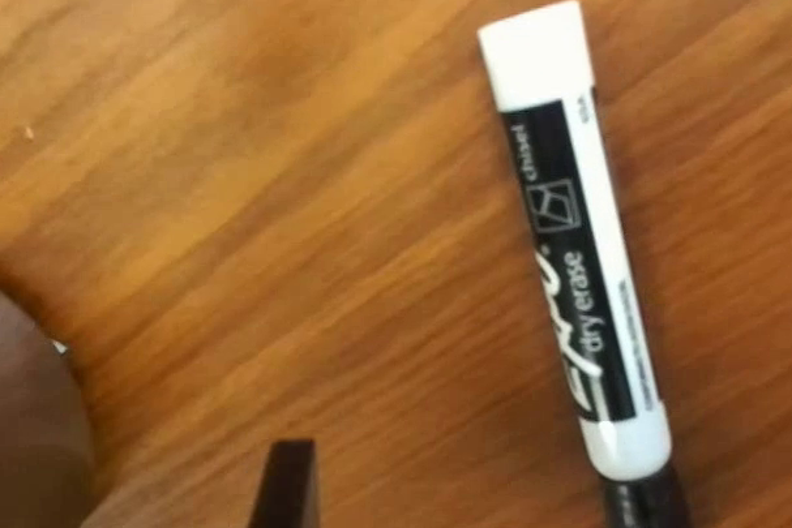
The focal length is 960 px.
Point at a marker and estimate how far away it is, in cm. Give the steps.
Position in the image: (534, 43)
Opposite edges: (549, 310), (634, 290)
Span in the image = √((634 - 549)² + (310 - 290)²) = 87 px
True span ≈ 1.7 cm
Distance = focal length · true span / span in the image = 960 · 1.7 / 87 = 18.8 cm
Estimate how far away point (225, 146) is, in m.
0.208
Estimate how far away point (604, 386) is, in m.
0.196
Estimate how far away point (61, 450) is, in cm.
21.7
